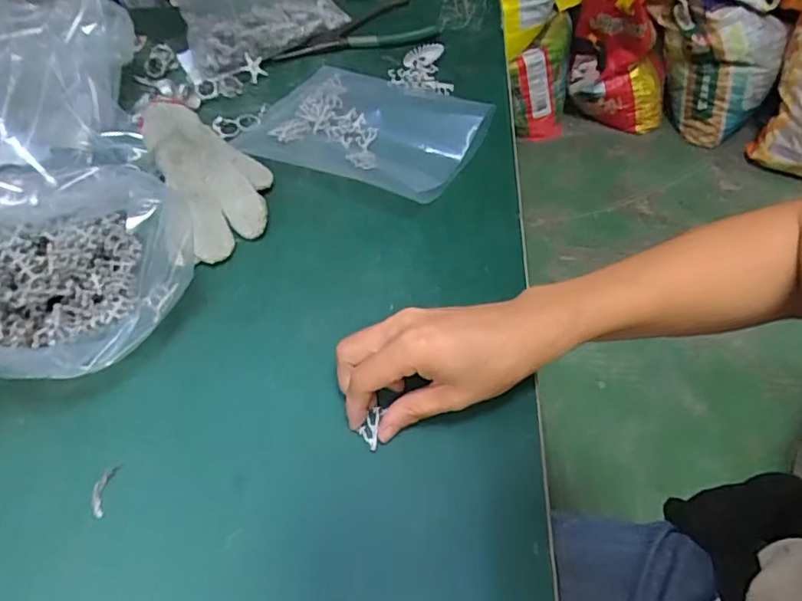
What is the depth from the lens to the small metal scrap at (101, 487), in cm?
33.7
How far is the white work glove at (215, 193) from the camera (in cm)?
47.9
